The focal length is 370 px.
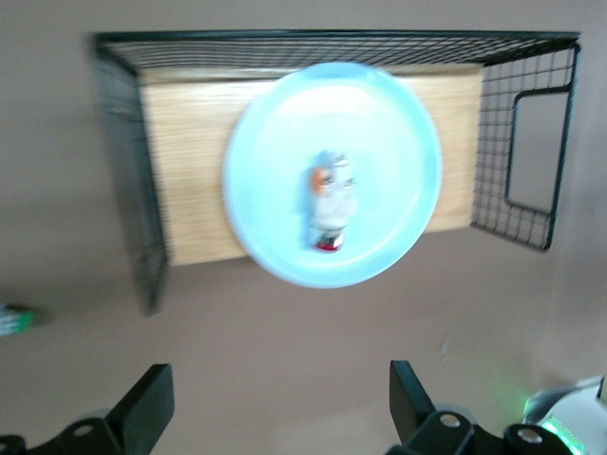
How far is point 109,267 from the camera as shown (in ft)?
1.472

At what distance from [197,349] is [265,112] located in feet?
1.182

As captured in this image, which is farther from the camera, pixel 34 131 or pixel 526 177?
pixel 526 177

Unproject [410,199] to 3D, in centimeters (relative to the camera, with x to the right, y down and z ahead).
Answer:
(9.5, -2.9, 33.6)

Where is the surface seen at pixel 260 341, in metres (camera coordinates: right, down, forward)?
(-0.066, 0.158, 0.529)

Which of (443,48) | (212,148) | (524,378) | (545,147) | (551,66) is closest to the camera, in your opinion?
(443,48)

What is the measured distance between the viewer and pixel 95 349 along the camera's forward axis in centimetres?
47.3

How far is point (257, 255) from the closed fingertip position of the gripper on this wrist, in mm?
154

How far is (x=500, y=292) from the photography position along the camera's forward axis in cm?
61.3

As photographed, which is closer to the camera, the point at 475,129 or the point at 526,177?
the point at 475,129

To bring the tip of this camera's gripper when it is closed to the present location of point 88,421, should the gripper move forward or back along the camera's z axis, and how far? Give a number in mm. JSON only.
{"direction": "back", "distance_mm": 58}

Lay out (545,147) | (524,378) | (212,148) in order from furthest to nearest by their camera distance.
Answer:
1. (524,378)
2. (545,147)
3. (212,148)

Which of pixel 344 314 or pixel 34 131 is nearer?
pixel 34 131

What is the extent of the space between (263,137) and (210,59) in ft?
0.226

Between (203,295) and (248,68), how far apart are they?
0.309 m

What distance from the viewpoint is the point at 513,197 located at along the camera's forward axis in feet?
1.865

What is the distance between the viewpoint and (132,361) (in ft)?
1.607

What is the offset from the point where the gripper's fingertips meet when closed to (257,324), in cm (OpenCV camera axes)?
(-5.9, 6.9, 35.6)

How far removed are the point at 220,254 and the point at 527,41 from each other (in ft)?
0.931

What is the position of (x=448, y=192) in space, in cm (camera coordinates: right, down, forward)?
(13.7, -3.7, 35.4)

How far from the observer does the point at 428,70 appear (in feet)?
1.037

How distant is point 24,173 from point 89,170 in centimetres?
6.6

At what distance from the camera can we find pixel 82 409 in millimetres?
492

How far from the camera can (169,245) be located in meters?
0.304

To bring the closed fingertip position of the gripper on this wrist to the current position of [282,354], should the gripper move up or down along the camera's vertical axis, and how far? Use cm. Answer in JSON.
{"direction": "down", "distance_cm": 12.1}

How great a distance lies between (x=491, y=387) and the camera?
26.49 inches

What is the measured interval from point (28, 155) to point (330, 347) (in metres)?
0.457
